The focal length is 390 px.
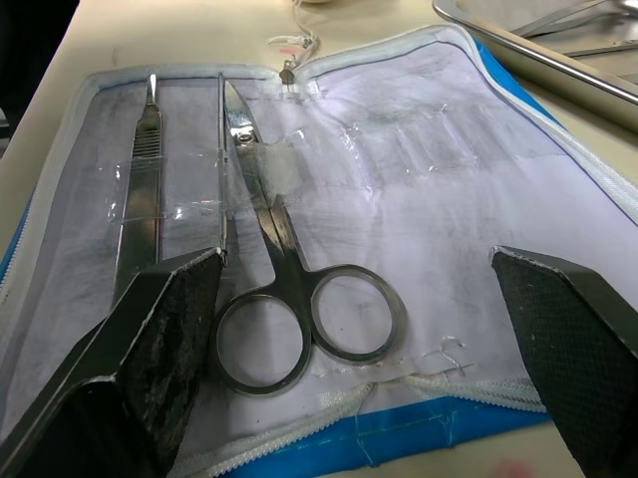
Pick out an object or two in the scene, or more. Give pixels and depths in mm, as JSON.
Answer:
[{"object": "slim straight instrument", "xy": [141, 190], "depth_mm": 119}]

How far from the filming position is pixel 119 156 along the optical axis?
13.0cm

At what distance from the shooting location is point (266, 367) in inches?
3.51

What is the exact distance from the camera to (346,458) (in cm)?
7.7

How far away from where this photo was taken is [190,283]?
7.6 centimetres

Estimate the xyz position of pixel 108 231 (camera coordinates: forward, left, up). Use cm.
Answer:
(10.9, 5.9, 0.2)

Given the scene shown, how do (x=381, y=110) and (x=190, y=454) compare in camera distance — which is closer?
(x=190, y=454)

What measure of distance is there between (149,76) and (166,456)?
14.8cm

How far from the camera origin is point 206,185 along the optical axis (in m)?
0.12

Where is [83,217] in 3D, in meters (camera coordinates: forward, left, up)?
(0.111, 0.068, 0.006)

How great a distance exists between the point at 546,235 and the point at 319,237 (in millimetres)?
65

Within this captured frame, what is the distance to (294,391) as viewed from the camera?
0.09m

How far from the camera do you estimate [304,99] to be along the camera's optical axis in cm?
15.8

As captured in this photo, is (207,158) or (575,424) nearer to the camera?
(575,424)

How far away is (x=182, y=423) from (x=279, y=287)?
4.0cm

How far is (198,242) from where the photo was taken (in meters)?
0.11

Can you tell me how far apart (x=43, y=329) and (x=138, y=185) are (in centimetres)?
5.0

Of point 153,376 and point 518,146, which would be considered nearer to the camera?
point 153,376
